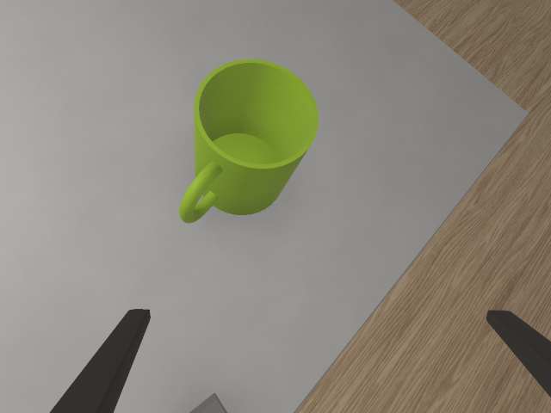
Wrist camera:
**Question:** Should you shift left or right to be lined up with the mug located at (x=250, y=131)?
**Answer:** It's left for the mug located at (x=250, y=131).

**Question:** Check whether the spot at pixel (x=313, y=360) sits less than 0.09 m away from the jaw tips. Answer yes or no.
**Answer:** No.

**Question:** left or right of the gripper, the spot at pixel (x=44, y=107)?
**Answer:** left

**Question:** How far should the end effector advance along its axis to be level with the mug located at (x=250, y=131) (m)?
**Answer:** The mug located at (x=250, y=131) is 0.243 m ahead.

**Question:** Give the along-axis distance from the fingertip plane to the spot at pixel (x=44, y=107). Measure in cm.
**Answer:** I'd say 23.7 cm.

